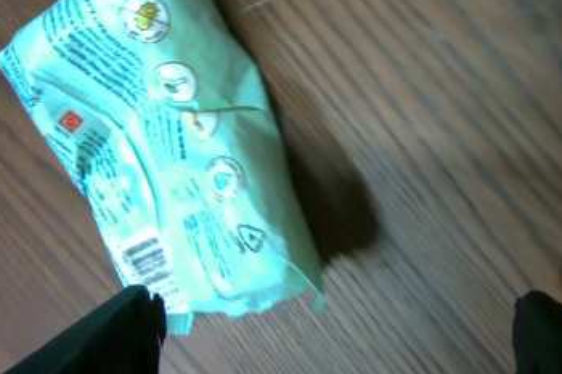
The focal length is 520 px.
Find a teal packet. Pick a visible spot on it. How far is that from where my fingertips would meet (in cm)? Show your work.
Where the fingertips would meet: pixel (347, 316), depth: about 9.5 cm
Teal packet: pixel (130, 71), depth: about 14.8 cm
Ahead = object depth - fingertip depth = 14.8 - 9.5 = 5.3 cm
Right of the fingertips: about -6.2 cm
Down from the fingertips: about -5.0 cm
Distance = sqrt(ahead^2 + right^2 + down^2) = sqrt(5.3^2 + (-6.2)^2 + (-5.0)^2) = 9.6 cm
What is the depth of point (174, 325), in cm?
17.5
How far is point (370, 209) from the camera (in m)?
0.153
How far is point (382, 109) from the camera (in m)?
0.146
